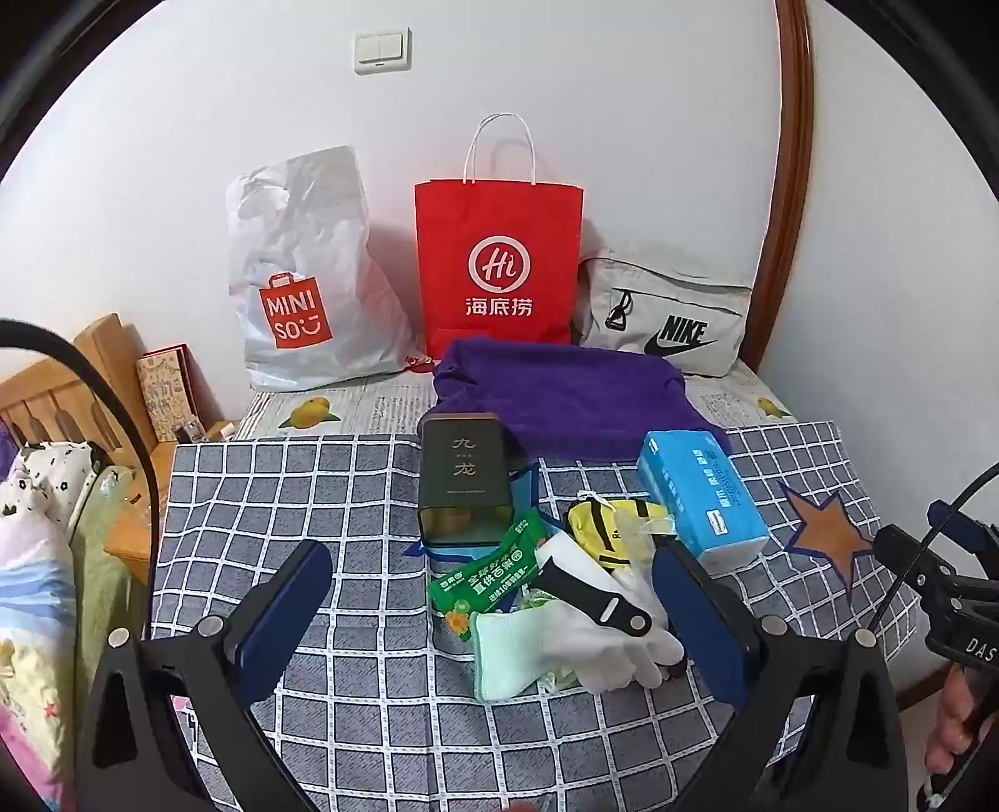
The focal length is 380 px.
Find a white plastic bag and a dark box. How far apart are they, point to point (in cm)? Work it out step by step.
White plastic bag: at (320, 314), depth ≈ 42.9 cm
Dark box: at (466, 506), depth ≈ 30.7 cm
Offset in the image plane ≈ 28.4 cm
Depth offset = 42.9 − 30.7 = 12.2 cm
Total distance = √(offset in the image plane² + depth offset²) = √(28.4² + 12.2²) = 30.9 cm
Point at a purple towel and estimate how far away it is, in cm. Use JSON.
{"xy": [567, 401], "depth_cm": 51.4}
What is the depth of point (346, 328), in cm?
45.6
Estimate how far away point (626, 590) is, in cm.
25.6
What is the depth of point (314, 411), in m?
0.485
